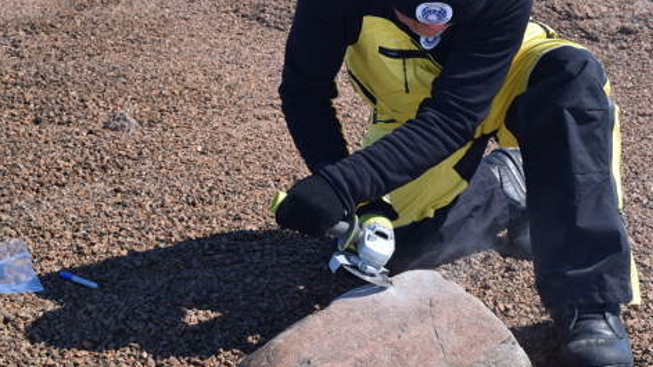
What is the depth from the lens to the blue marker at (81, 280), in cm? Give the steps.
Edges: (58, 273), (98, 286)
Real span parallel to the image plane ≈ 14.2 cm
Span in pixels = √((98 - 58)² + (286 - 273)²) = 42 px
Focal length ≈ 780 px
Depth = focal length × real span / span in pixels = 780 × 14.2 / 42 = 263.7 cm
